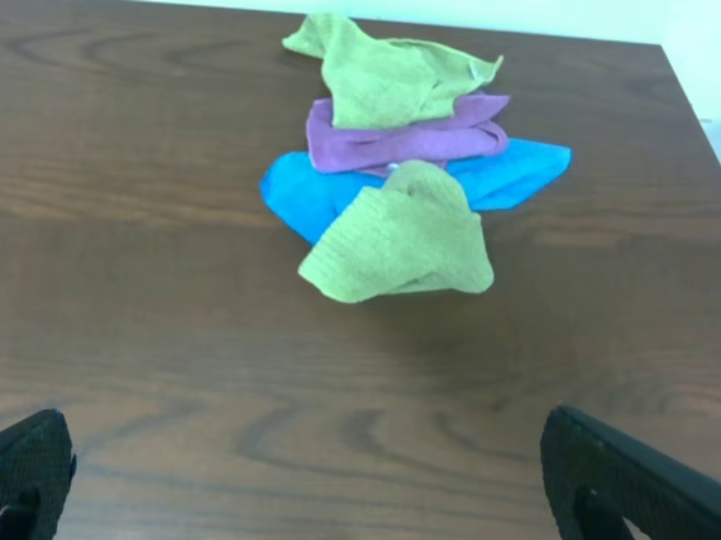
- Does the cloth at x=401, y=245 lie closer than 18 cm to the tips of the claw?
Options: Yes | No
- No
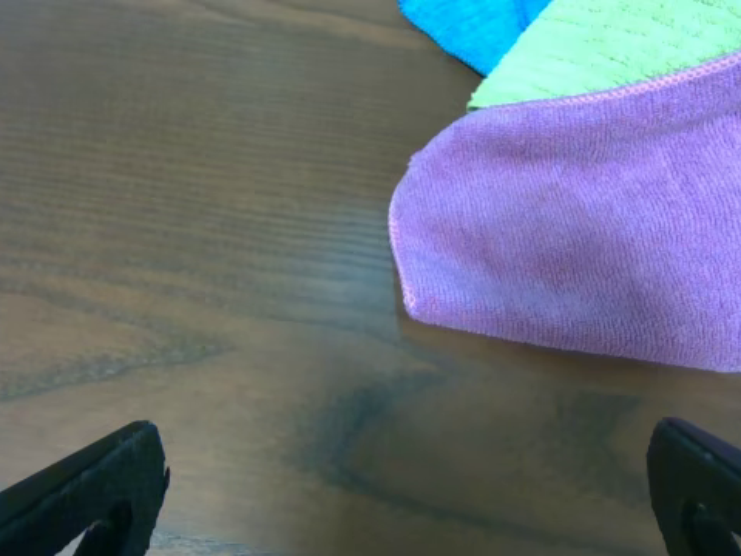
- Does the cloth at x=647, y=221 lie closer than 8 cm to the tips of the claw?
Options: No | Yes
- No
